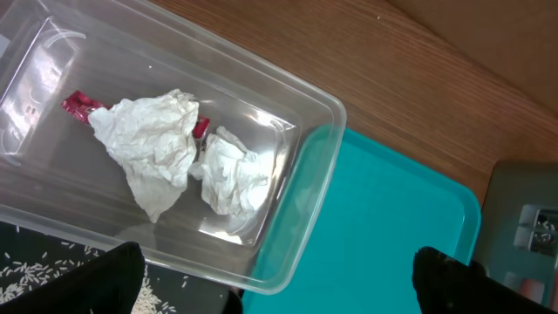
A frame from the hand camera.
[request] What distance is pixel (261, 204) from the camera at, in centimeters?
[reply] 31.6 cm
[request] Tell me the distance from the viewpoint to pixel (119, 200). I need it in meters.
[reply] 0.301 m
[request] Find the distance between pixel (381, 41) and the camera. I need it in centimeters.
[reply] 40.6 cm
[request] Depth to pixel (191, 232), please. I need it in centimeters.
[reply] 32.0 cm
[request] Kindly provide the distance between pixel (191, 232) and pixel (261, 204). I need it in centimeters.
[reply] 8.6 cm
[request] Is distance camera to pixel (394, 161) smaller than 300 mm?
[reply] no
